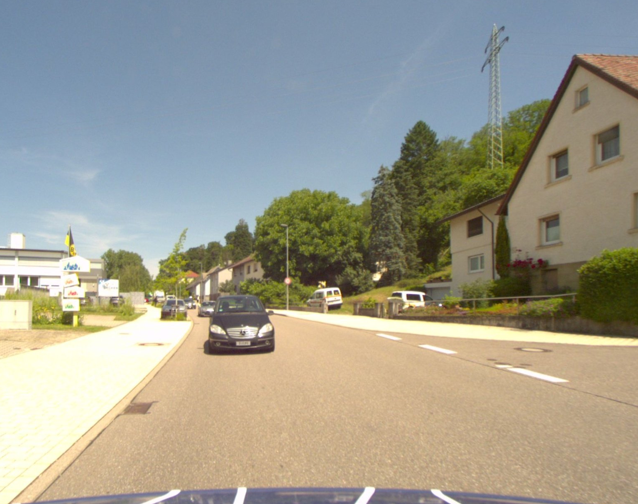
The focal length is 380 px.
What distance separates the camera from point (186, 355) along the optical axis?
9.87 meters

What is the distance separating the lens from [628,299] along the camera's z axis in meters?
13.2

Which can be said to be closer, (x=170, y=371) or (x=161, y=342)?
(x=170, y=371)

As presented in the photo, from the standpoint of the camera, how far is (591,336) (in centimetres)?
1396

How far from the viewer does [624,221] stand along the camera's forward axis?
16827mm

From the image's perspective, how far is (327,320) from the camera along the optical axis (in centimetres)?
2266

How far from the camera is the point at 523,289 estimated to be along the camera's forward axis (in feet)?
67.4

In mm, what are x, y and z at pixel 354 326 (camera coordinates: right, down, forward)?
(1466, 3568, 18314)

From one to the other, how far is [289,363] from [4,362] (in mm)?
6750

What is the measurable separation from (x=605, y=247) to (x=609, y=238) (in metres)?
0.34

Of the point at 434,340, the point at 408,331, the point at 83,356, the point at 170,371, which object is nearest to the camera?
the point at 170,371

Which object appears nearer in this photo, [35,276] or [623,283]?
[623,283]

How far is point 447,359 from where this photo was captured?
381 inches

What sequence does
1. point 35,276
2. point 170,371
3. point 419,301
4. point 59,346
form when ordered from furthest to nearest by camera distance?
point 35,276 > point 419,301 > point 59,346 > point 170,371

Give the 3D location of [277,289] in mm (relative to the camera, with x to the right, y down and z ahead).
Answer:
(-4801, 4043, 40482)

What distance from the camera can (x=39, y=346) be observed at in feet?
31.9

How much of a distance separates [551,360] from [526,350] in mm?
1627

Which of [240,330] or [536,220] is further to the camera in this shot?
[536,220]

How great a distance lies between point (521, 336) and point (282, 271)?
3119cm

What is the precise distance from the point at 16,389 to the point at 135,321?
17436 mm

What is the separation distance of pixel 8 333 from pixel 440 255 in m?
41.4

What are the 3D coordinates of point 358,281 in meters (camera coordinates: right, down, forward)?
(3.54, 3.17, 41.04)

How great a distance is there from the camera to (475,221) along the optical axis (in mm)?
30036
